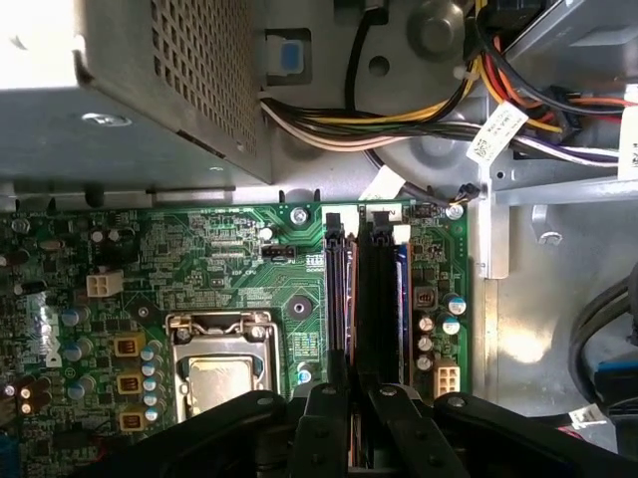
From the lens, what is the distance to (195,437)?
8.7 centimetres

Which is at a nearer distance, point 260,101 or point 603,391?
point 260,101

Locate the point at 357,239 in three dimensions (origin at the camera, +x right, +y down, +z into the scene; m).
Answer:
(0.016, -0.002, 0.167)

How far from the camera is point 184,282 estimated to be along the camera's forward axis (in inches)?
7.38

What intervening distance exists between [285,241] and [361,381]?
0.079 m

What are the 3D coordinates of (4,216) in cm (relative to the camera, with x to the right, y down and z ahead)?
(-15.1, -1.3, 18.7)

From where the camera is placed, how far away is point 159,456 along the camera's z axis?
80 mm

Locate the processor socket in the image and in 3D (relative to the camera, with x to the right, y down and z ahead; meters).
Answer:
[220, 372], at (-0.047, 0.062, 0.186)

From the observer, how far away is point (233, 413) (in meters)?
0.098

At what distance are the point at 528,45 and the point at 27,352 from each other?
251mm

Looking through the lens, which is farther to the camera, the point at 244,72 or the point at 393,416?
the point at 244,72

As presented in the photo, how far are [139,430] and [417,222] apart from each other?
0.168 metres

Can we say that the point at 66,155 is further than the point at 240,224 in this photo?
No

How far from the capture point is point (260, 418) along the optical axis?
0.099 meters

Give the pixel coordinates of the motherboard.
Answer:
[228, 269]

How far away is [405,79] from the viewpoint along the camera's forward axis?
189mm

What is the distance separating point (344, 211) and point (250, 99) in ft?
0.198

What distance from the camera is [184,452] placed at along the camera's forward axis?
0.269ft

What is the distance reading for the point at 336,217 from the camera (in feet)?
0.555
